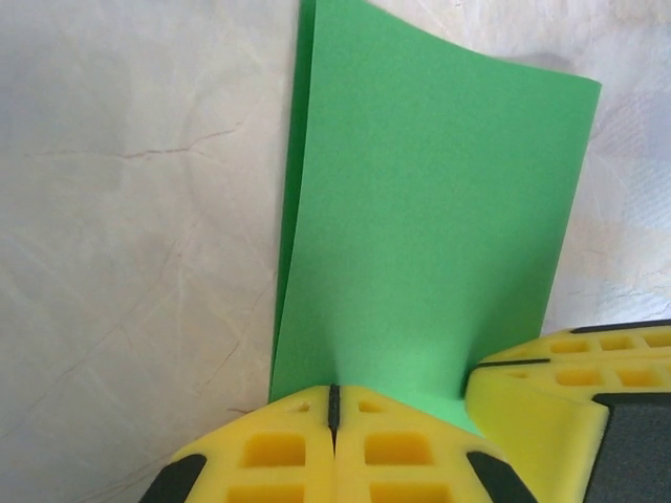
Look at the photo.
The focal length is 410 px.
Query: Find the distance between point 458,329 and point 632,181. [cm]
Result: A straight line from point 458,329 to point 632,181 would be 9.8 cm long.
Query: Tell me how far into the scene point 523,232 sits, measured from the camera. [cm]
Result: Measured from the camera, point 523,232 is 11.6 cm away.
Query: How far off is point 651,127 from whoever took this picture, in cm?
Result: From the viewpoint of this photo, point 651,127 is 14.7 cm away.
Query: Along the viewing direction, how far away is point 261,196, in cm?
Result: From where the picture was taken, point 261,196 is about 6.6 cm away.
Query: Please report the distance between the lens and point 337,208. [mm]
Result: In this image, the depth of point 337,208 is roughly 78 mm.
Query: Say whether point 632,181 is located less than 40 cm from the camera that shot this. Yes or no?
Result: yes
